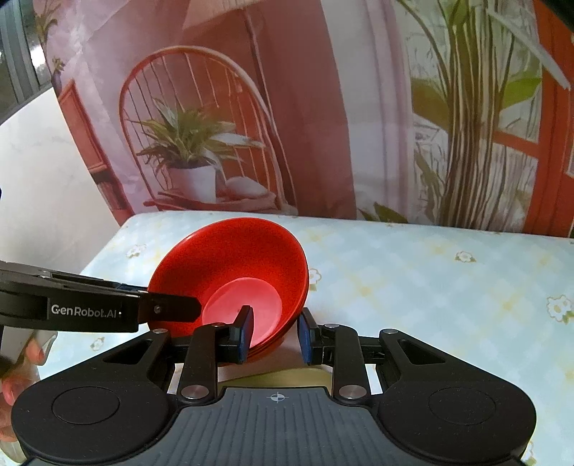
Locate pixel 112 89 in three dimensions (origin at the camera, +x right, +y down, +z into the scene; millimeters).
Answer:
(-377, -371, 456)

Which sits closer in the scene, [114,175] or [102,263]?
[102,263]

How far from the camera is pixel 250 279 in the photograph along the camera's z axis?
0.205 metres

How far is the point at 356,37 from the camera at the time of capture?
24.3cm

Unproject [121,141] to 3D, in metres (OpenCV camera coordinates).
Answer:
(-0.392, -0.278, 0.566)

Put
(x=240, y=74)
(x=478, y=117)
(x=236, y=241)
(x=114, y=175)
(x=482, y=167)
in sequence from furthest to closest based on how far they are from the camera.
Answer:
(x=114, y=175), (x=240, y=74), (x=482, y=167), (x=478, y=117), (x=236, y=241)

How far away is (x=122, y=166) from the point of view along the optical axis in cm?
63.7

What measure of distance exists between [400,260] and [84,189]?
43.30 inches

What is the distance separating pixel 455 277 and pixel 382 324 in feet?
0.335

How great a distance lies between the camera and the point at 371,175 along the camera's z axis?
377mm

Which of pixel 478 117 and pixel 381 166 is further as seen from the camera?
pixel 381 166

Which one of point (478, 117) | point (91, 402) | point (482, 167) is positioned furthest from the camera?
point (482, 167)

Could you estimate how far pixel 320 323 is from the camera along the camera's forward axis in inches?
9.81

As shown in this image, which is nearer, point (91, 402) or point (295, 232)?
point (91, 402)

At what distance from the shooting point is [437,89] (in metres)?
0.243

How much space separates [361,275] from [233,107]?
0.326 metres

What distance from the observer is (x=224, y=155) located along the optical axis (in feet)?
1.541

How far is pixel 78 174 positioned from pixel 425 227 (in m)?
1.128

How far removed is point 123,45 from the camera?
1.182 feet

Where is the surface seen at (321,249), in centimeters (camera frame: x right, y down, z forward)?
(5.7, 0.0, 33.1)

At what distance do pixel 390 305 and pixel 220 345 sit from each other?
0.657ft

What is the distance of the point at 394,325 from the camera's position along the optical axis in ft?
0.734

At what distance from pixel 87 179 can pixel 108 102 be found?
0.505 metres
